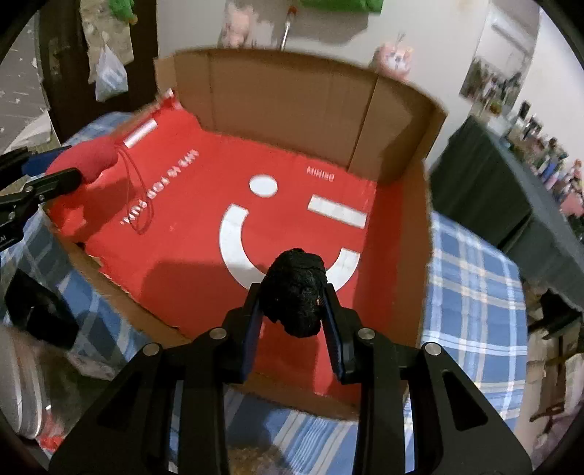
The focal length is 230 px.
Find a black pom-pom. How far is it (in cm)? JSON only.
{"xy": [292, 284], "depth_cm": 10.2}
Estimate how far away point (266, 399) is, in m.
0.100
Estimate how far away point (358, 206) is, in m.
0.251
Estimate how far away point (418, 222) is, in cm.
16.1
